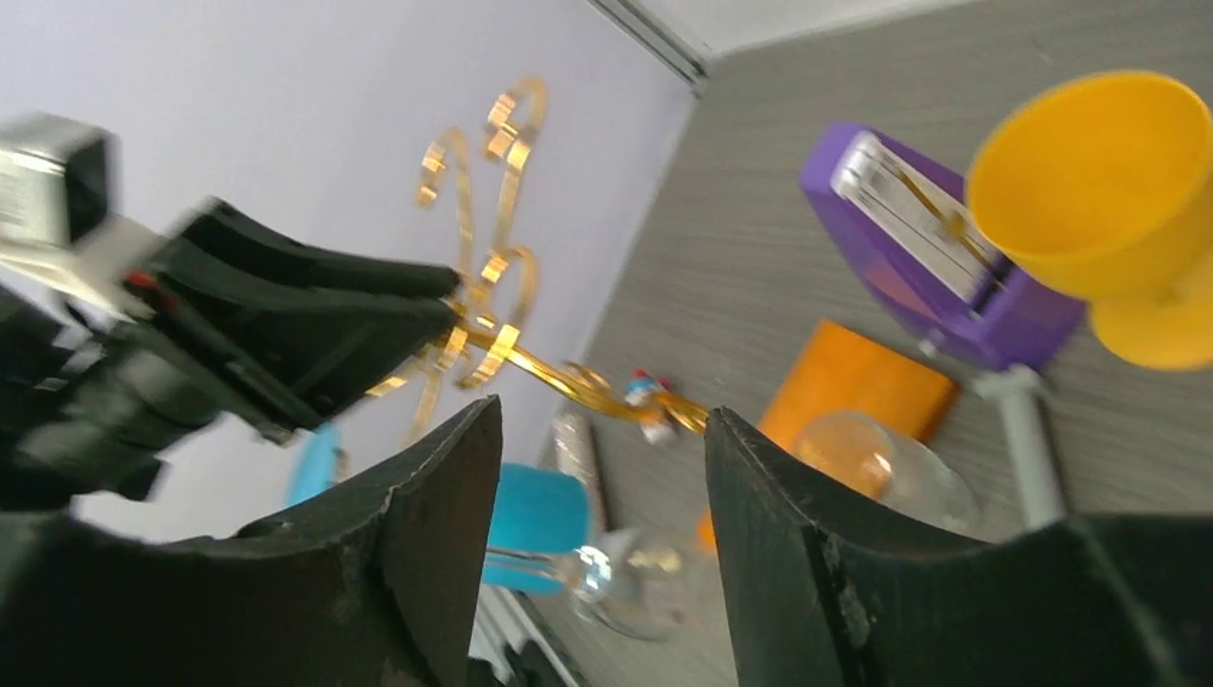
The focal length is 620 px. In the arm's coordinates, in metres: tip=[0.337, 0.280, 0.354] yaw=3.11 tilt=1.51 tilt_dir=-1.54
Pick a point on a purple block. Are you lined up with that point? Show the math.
Purple block: pixel (1009, 332)
Going straight down, the gripper lands at: (1073, 611)
Error right in the image ≈ 0.035 m, ignoring height (the point only appears left of the landing spot because of the viewpoint)
Error up in the image ≈ 0.143 m
Image right, in the arm's axes = (cos(yaw), sin(yaw)) = (cos(3.11), sin(3.11)) = (-1.000, 0.032)
Image up, in the arm's axes = (-sin(yaw), cos(yaw)) = (-0.032, -1.000)
Move = error right * image right + error up * image up = 0.035 * (-1.000, 0.032) + 0.143 * (-0.032, -1.000) = (-0.040, -0.142) m
New position = tip + move = (0.337, 0.280) + (-0.040, -0.142) = (0.297, 0.138) m
Length of the move = sqrt((-0.040)^2 + (-0.142)^2) = 0.148 m
Lined up (within 0.02 m)? 0.148 >= 0.02, so no
